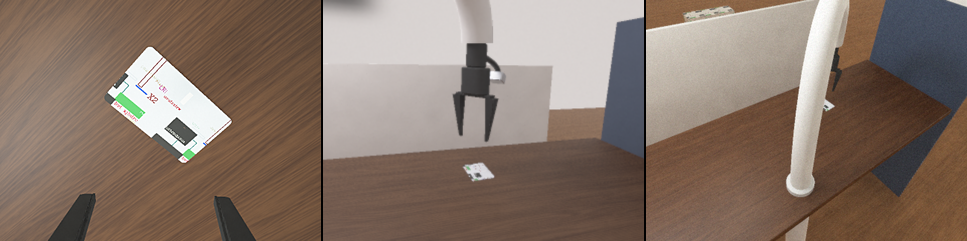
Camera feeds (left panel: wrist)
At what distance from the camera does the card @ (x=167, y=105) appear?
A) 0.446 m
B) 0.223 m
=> B)
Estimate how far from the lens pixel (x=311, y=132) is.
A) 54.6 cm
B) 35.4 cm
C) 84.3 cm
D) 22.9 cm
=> D)
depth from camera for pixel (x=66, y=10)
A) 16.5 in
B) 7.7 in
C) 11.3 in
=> B)
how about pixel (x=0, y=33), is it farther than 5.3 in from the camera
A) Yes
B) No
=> A)
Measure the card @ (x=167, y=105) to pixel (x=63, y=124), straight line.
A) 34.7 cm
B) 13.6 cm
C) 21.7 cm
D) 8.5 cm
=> D)
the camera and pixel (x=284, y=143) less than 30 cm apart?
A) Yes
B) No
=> A)
